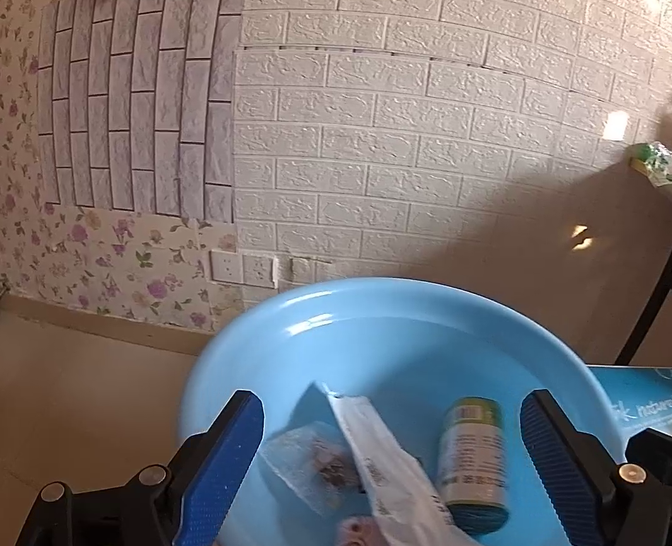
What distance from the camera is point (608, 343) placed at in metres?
0.92

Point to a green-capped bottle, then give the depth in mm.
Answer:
(472, 462), 211 mm

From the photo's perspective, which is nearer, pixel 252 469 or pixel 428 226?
pixel 252 469

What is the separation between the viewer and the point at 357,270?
917 mm

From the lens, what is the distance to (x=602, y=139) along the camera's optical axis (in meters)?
0.67

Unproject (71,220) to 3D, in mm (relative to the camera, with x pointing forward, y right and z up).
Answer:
(951, -792, 162)

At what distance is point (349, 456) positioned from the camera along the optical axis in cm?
24.1

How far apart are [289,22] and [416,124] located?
1.112 ft

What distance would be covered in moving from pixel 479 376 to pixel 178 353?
1.08 m

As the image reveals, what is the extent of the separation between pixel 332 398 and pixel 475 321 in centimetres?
12.6

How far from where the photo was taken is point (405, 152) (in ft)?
2.51

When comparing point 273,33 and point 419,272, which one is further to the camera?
point 419,272

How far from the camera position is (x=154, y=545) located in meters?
0.05

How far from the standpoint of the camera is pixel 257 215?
88.0 centimetres

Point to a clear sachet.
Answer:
(305, 462)

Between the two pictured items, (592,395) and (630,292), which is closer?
(592,395)

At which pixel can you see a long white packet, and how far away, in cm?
[405, 480], 20.3 cm

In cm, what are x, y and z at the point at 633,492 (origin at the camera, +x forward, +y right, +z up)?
(5.3, 6.0, -4.6)

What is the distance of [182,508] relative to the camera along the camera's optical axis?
0.07m

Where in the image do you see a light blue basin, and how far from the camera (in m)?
(329, 297), 0.294 m

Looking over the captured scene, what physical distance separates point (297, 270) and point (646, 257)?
912 mm
